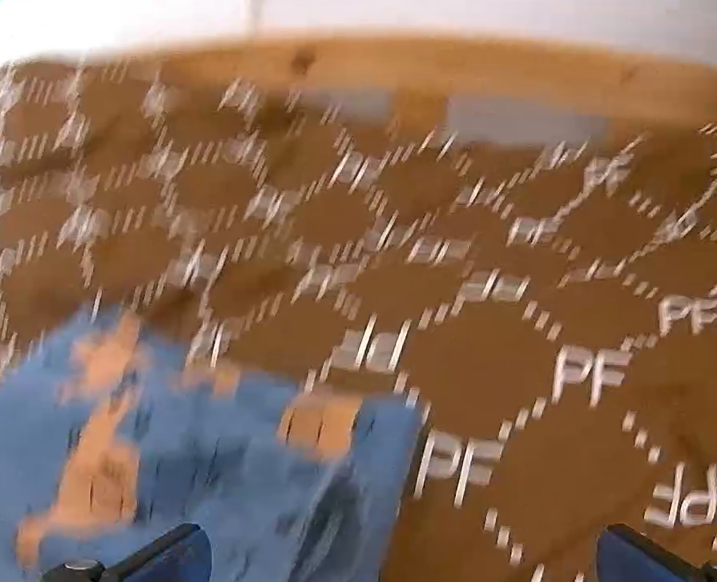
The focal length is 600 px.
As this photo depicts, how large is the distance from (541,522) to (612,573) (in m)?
0.12

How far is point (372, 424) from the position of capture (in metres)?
0.24

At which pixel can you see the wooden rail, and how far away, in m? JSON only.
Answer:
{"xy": [477, 74], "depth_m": 0.490}

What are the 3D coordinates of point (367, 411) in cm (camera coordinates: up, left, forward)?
(-5.0, -0.4, 24.7)

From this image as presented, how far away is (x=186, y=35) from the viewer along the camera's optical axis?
63.8 cm

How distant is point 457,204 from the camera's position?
0.45 metres

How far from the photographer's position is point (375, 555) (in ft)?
0.67

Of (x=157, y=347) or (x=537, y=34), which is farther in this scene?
(x=537, y=34)

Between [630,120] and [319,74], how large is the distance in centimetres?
28.0

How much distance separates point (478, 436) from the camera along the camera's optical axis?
250mm

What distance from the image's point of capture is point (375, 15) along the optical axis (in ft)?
1.85

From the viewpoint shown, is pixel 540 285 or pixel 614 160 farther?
pixel 614 160

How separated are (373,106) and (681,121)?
269mm

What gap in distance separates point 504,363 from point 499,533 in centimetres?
8.1

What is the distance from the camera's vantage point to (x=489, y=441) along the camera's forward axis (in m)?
0.25

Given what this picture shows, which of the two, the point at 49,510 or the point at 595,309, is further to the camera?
the point at 595,309

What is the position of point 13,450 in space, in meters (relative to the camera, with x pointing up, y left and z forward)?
(-0.068, 0.164, 0.241)

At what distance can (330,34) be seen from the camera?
52.3 centimetres
